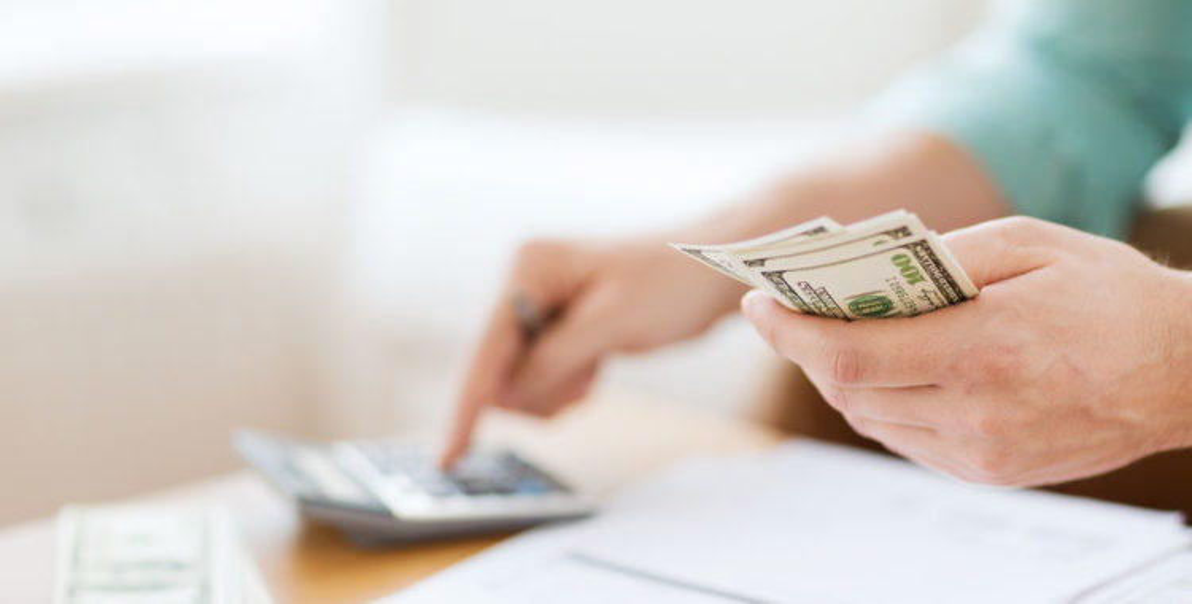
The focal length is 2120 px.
Prompt: Given the spot at pixel 986,328 and the spot at pixel 1072,105, return the one farther from the camera.
Response: The spot at pixel 1072,105

Prompt: depth of the calculator seen at 407,488
Response: 0.929 m

Prompt: Give me the range from the camera to the spot at pixel 797,196.
Response: 1.015 m

